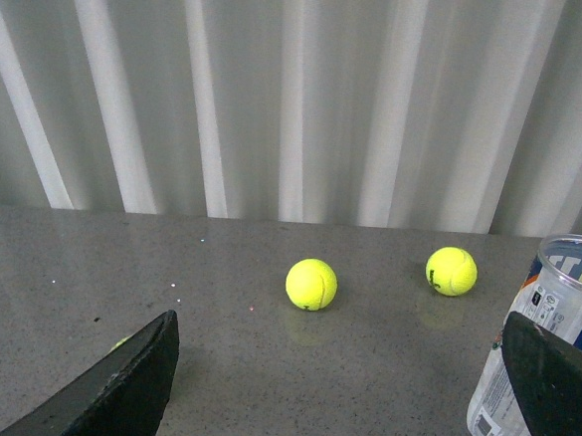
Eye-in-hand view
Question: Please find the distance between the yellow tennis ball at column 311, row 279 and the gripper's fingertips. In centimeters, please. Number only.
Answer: 40.8

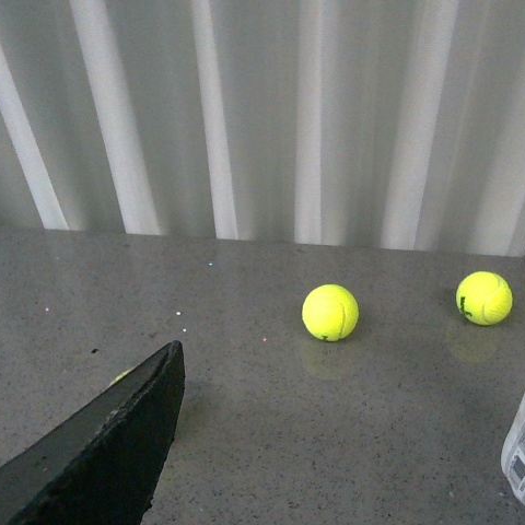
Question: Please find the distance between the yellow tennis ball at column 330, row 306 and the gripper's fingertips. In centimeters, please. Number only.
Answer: 40.8

